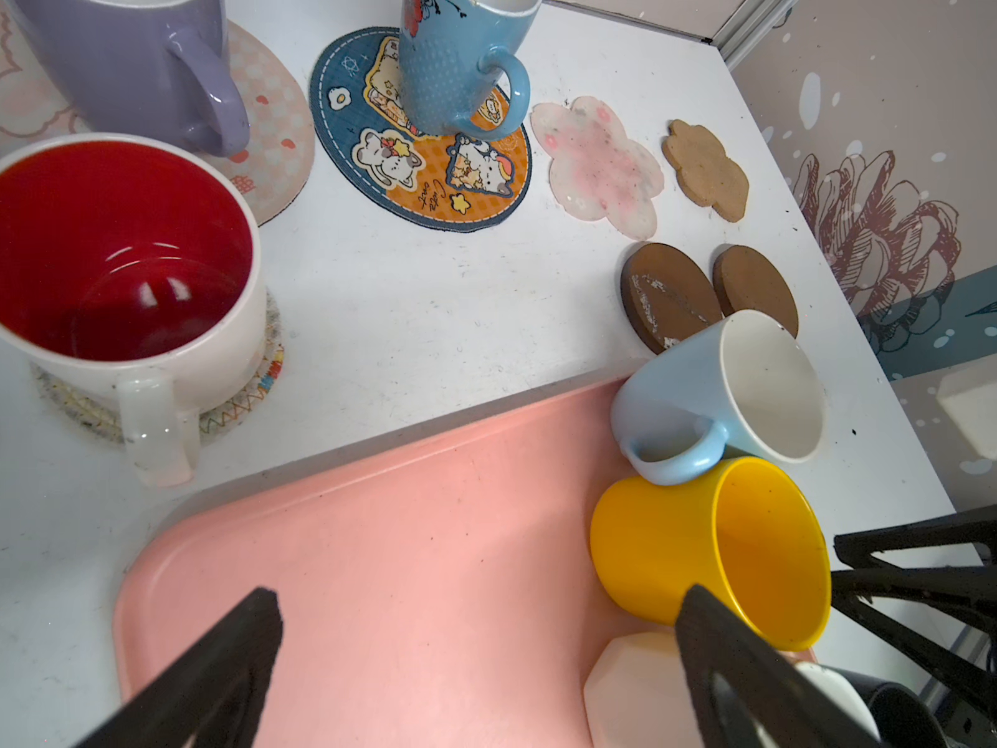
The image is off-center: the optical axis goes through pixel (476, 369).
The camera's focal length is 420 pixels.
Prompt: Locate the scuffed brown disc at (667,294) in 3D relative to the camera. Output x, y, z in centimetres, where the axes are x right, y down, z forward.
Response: (16.9, -5.9, 37.1)

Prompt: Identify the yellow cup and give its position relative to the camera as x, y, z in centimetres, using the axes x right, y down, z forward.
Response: (10.7, 8.1, 21.3)

